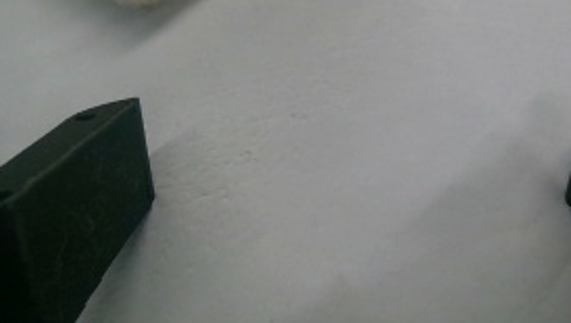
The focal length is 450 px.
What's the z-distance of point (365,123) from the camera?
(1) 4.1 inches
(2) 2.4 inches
1
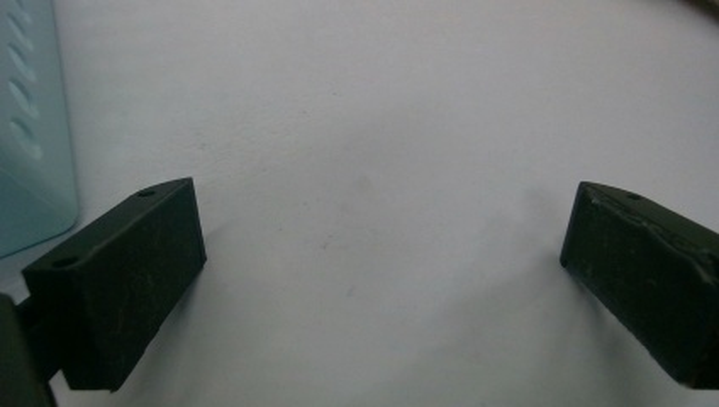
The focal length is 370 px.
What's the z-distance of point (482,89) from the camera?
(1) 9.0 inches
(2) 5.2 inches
2
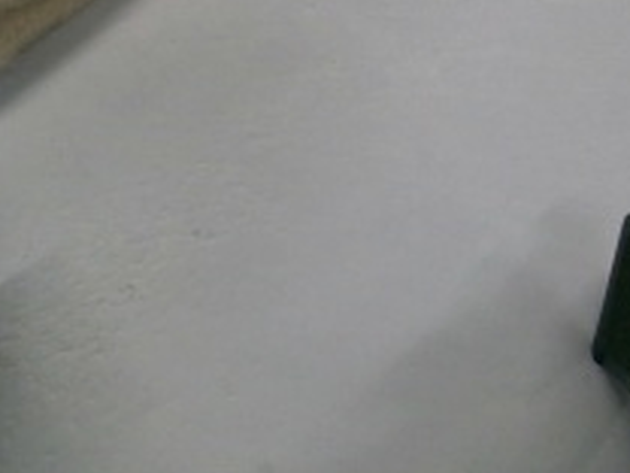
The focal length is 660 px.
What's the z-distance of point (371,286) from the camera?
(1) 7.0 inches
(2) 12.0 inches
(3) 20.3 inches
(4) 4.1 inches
4
